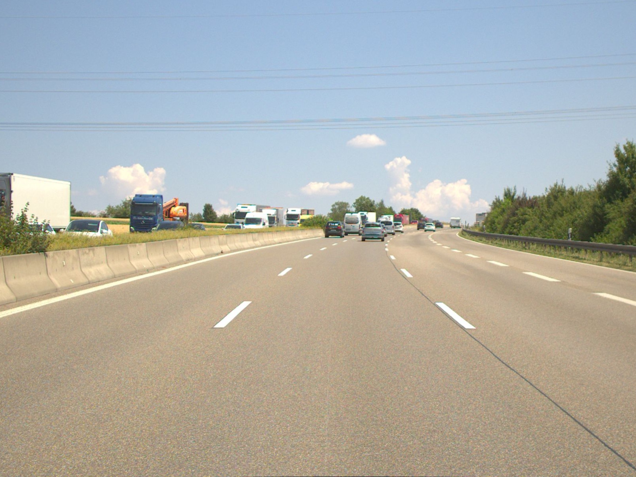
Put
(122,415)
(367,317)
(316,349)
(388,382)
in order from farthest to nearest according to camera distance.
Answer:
(367,317)
(316,349)
(388,382)
(122,415)

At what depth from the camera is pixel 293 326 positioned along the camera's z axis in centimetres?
1989

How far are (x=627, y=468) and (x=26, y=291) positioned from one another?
58.0 feet

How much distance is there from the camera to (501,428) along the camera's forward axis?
10287 mm

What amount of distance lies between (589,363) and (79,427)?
7.11 m

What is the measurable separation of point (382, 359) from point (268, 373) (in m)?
1.89

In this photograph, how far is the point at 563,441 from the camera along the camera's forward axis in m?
9.88

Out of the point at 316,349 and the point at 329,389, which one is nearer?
the point at 329,389

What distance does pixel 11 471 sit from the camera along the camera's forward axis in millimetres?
8524

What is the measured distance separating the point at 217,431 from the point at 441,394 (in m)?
2.92

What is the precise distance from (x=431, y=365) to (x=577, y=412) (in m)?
3.68

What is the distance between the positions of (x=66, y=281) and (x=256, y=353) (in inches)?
520

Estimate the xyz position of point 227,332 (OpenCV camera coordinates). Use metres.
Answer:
(-1.24, 1.29, 18.78)

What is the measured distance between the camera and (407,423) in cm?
1054

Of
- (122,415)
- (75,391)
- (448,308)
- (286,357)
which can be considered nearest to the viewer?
(122,415)

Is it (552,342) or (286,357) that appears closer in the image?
(286,357)

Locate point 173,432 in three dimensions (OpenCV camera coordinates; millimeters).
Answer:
(-1053, 1402, 9929)

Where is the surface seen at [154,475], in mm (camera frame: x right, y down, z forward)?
(-999, 1442, 8359)

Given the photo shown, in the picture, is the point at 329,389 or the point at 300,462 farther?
the point at 329,389

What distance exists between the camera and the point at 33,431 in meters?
9.93

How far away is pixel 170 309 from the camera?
23584mm

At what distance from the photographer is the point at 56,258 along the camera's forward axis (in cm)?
2801

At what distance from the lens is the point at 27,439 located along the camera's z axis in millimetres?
9649
